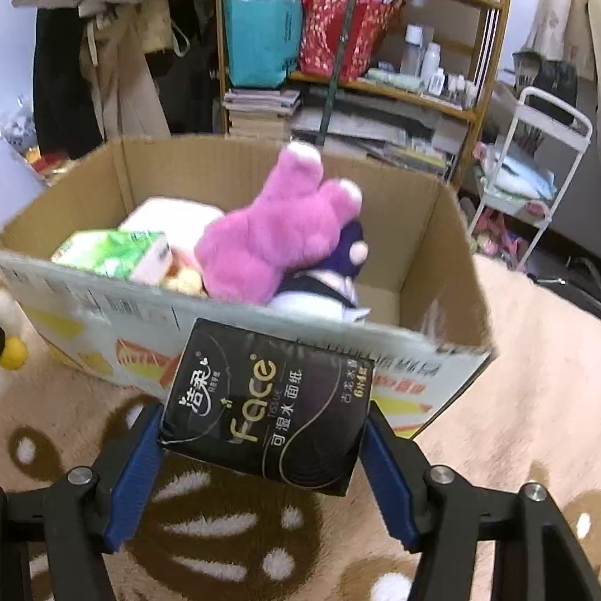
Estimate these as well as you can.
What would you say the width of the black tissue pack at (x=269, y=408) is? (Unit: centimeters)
6.2 cm.
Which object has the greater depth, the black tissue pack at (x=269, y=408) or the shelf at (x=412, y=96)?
The shelf.
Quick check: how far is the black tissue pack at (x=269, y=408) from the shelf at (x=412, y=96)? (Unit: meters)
0.856 m.
